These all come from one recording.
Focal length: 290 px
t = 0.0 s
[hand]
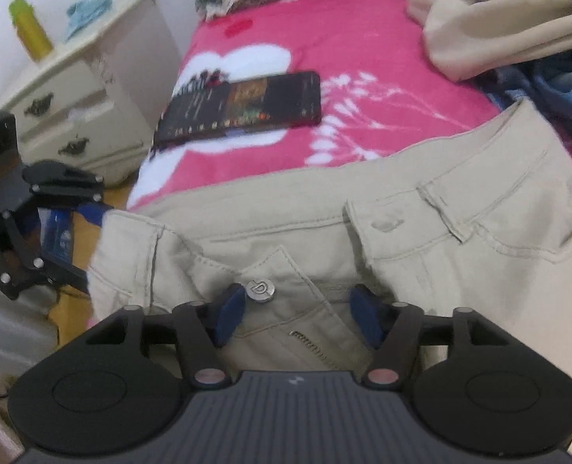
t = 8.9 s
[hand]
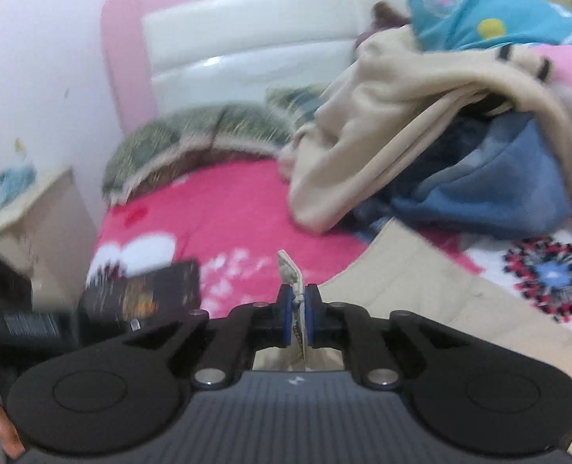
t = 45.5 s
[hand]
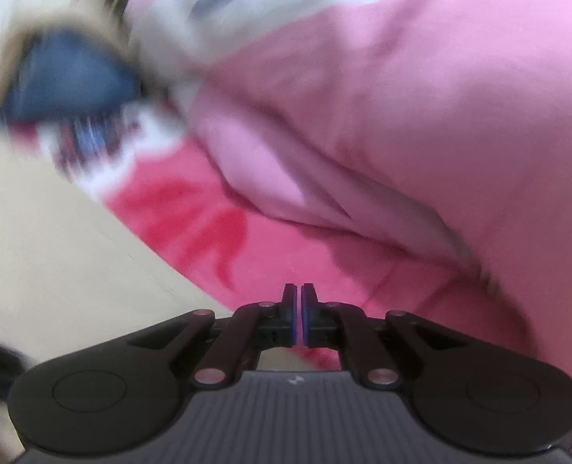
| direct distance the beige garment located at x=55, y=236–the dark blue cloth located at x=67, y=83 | 22.3 centimetres |
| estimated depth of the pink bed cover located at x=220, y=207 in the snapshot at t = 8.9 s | 38.8 centimetres |
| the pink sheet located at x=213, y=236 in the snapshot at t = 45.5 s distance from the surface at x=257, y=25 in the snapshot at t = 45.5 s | 15.1 centimetres |
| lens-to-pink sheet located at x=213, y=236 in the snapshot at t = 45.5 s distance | 21.9 centimetres |
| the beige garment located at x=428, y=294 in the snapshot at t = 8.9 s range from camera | 18.9 centimetres |
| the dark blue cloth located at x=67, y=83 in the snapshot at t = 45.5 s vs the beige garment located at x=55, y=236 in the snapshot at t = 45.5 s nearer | the beige garment |
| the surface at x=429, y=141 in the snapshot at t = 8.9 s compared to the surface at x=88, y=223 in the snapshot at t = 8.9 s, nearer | the surface at x=429, y=141 in the snapshot at t = 8.9 s |
